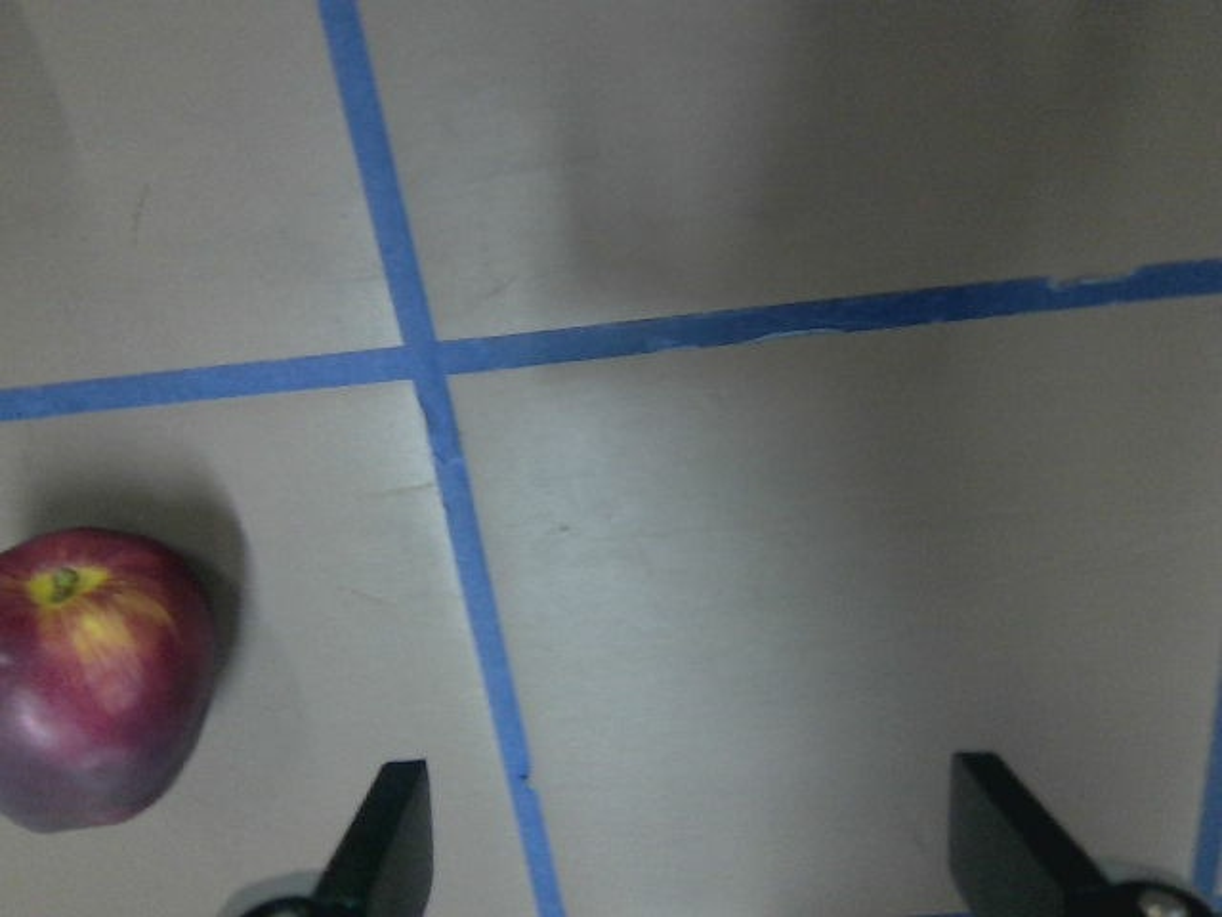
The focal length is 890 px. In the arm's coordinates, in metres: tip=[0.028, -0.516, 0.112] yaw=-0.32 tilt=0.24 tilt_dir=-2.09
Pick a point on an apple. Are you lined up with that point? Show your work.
Apple: pixel (107, 635)
Going straight down, the gripper lands at: (675, 518)
Offset right in the image ≈ -0.151 m
Offset up in the image ≈ -0.010 m
Image right, in the arm's axes = (cos(yaw), sin(yaw)) = (cos(-0.32), sin(-0.32)) = (0.949, -0.315)
Image up, in the arm's axes = (-sin(yaw), cos(yaw)) = (0.315, 0.949)
Move = offset right × image right + offset up × image up = -0.151 × (0.949, -0.315) + (-0.010) × (0.315, 0.949) = (-0.146, 0.038) m
Goal = tip + move = (0.028, -0.516) + (-0.146, 0.038) = (-0.118, -0.478) m
Distance to move = √((-0.146)² + 0.038²) = 0.151 m
Lined up (within 0.02 m)? 0.151 ≥ 0.02, so no
